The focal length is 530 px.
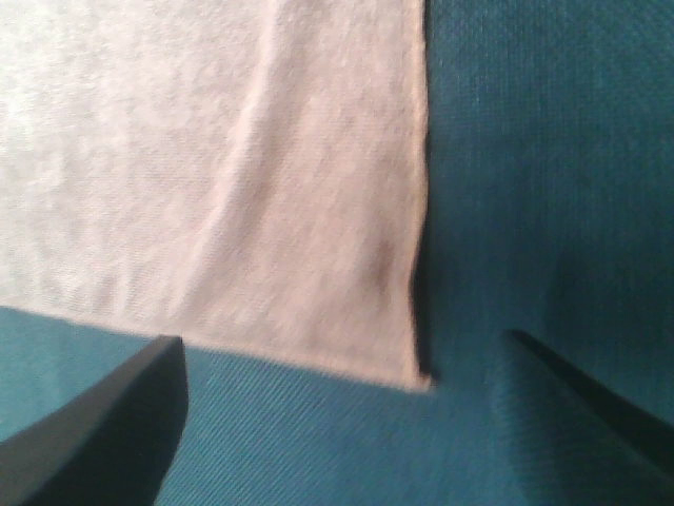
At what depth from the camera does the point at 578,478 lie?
0.279 ft

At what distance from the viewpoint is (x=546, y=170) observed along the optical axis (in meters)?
0.126

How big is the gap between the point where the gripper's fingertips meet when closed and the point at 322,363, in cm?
5.0

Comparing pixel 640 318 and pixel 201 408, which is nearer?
pixel 640 318

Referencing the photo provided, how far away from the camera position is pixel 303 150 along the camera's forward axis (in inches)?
6.20

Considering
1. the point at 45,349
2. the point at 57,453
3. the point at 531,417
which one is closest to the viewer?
the point at 57,453

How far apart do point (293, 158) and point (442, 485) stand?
0.107 m

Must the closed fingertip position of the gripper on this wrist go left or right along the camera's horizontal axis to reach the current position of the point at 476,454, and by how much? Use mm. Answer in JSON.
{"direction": "right", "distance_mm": 39}

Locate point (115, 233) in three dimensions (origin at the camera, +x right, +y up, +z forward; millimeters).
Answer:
(-87, 0, 207)

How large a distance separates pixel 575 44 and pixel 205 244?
127 mm

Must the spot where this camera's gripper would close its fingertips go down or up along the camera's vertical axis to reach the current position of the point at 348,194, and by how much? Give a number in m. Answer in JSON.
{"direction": "up", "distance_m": 0.043}

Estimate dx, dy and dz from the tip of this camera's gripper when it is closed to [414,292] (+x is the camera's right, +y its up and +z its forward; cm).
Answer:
(2.2, 1.5, 2.9)

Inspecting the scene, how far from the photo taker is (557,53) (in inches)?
4.72

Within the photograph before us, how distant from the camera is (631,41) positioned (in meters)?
0.113

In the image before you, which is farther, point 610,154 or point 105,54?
point 105,54

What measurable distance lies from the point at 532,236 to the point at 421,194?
0.099ft

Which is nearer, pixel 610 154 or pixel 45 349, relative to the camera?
pixel 610 154

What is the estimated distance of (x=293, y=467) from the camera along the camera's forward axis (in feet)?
0.607

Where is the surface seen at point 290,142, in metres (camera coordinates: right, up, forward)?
(-0.014, 0.028, 0.159)

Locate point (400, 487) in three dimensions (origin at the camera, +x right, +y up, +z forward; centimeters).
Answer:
(2.0, -7.8, 16.4)

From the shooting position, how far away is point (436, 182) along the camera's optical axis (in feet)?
0.458

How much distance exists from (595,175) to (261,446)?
143 mm

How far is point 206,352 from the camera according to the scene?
19.5 cm

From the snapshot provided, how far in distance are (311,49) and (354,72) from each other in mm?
15

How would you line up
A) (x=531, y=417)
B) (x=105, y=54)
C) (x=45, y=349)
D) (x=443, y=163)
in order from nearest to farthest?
(x=531, y=417), (x=443, y=163), (x=105, y=54), (x=45, y=349)

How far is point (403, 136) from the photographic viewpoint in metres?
0.141

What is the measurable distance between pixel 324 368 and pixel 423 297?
4.4cm
